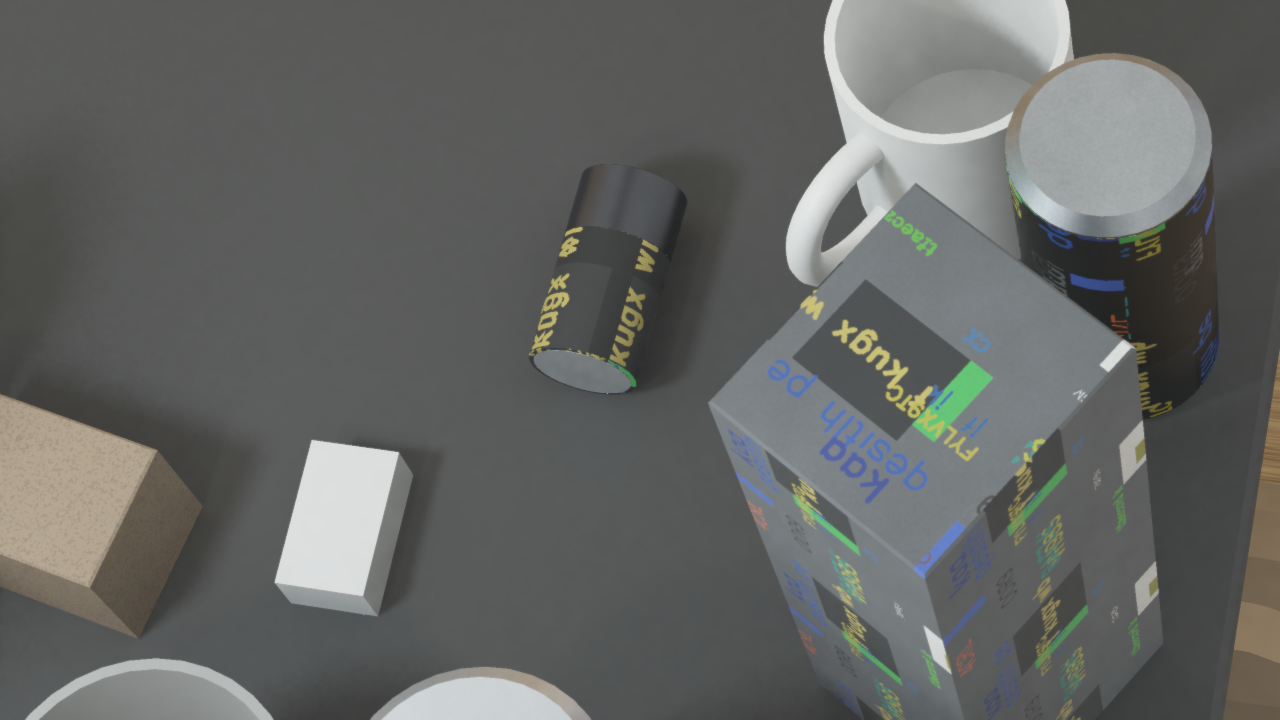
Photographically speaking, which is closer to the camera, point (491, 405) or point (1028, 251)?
point (1028, 251)

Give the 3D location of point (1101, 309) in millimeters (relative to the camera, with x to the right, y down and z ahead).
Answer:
(123, -14, 910)

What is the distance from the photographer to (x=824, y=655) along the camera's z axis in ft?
3.044

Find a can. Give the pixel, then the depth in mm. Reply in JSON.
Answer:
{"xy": [1123, 210], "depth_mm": 866}

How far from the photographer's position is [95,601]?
985 mm

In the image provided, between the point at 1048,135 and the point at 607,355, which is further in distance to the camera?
the point at 607,355

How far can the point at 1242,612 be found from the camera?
1.807 m

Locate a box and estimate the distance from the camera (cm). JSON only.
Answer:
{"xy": [951, 481], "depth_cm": 76.1}

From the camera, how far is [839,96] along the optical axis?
0.951m

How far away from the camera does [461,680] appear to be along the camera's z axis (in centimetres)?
87.2

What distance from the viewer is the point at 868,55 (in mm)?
999

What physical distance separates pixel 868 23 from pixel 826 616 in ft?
0.643

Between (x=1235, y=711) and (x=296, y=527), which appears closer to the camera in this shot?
(x=296, y=527)

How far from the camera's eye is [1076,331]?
2.525ft

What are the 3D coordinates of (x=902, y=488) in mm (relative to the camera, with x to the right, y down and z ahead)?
(59, 29, 762)

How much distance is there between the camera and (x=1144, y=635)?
0.936 meters

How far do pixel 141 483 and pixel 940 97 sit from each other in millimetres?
267

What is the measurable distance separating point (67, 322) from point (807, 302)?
35.0 centimetres

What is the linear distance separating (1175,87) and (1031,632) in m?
0.147
